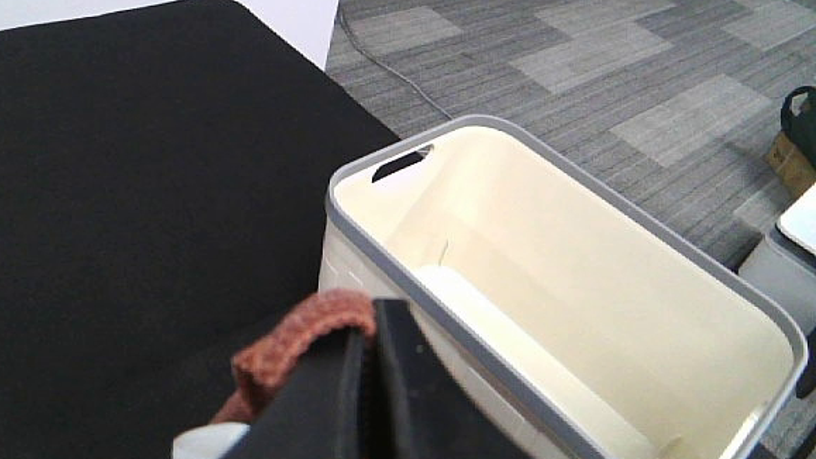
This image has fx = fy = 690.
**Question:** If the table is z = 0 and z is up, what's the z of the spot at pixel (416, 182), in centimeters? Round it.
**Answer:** Its height is 15 centimeters.

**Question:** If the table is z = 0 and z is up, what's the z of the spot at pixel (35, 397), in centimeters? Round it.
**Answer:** Its height is 0 centimeters.

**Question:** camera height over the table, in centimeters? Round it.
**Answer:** The camera is at 58 centimeters.

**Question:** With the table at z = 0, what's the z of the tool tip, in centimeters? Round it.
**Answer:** The drop is 48 centimeters.

